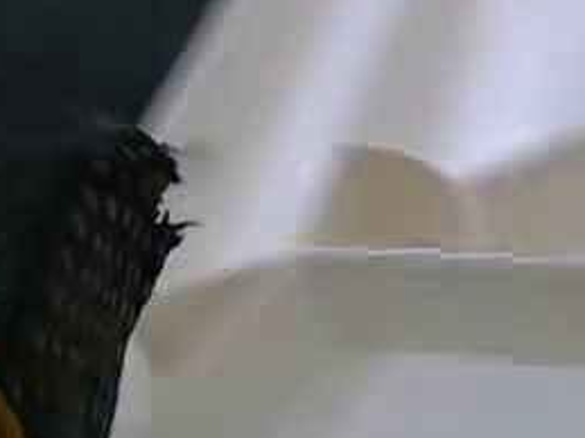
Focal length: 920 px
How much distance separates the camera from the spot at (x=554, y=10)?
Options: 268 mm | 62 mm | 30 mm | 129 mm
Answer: 268 mm
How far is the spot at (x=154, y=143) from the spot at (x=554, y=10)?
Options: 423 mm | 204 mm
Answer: 204 mm
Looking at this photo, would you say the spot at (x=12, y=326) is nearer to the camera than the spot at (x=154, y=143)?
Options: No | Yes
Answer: Yes
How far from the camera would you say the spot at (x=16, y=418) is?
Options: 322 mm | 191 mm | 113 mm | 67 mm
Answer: 67 mm
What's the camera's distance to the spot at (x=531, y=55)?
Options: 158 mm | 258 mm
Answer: 258 mm
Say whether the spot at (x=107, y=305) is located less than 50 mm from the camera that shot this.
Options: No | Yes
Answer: No
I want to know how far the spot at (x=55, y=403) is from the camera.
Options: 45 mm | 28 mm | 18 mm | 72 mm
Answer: 72 mm
